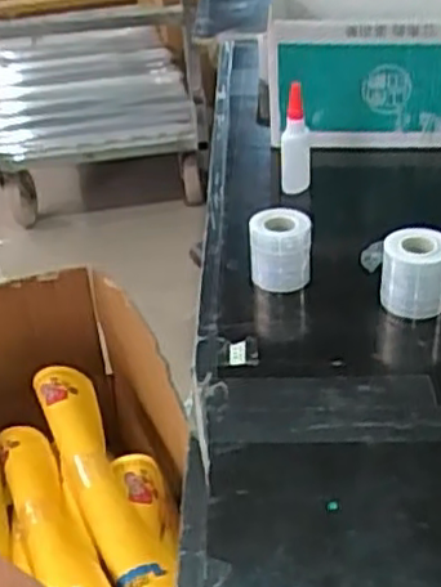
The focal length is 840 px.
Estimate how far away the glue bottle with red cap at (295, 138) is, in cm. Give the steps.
Opposite edges: (295, 81), (295, 195)
Physical size: about 13.5 cm
Size in pixels = 195 - 81 = 114 px
Depth = focal length * physical size / size in pixels = 840 * 13.5 / 114 = 99.5 cm
